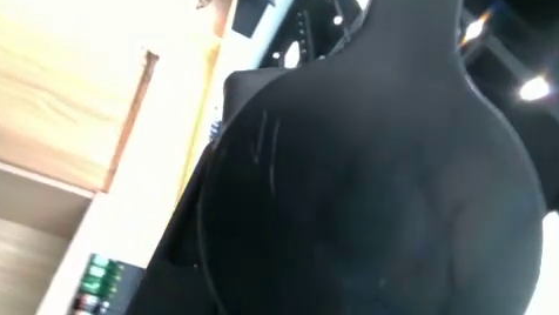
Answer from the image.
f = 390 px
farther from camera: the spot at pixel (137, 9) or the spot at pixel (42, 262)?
Of the spot at pixel (137, 9) and the spot at pixel (42, 262), the one with the larger depth is the spot at pixel (42, 262).

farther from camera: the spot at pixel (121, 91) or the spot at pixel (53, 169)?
Of the spot at pixel (121, 91) and the spot at pixel (53, 169), the one with the larger depth is the spot at pixel (53, 169).

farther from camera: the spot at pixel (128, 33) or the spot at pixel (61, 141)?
Of the spot at pixel (128, 33) and the spot at pixel (61, 141), the one with the larger depth is the spot at pixel (61, 141).

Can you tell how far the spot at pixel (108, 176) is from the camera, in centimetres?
The estimated depth of the spot at pixel (108, 176) from the camera is 69.2 cm.

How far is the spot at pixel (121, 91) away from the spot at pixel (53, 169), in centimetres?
The estimated distance from the spot at pixel (53, 169) to the spot at pixel (121, 91) is 22.9 cm.

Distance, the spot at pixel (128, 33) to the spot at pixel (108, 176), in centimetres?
The distance separating the spot at pixel (128, 33) and the spot at pixel (108, 176) is roughly 28.2 cm.

